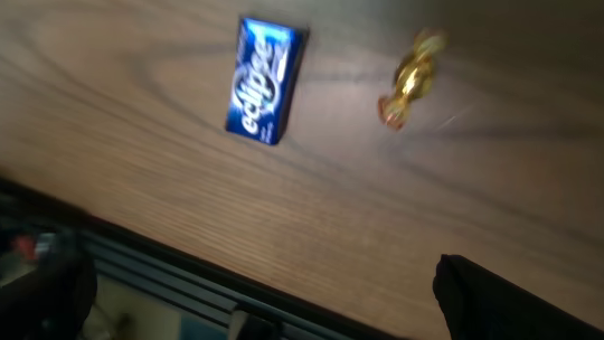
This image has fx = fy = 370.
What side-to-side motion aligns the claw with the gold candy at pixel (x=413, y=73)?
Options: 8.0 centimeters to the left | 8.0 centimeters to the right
8.0 centimeters to the right
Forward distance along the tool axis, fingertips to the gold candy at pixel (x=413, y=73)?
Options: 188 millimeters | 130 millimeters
130 millimeters
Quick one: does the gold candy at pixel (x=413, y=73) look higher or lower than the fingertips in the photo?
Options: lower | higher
higher
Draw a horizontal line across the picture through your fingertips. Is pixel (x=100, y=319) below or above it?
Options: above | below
below
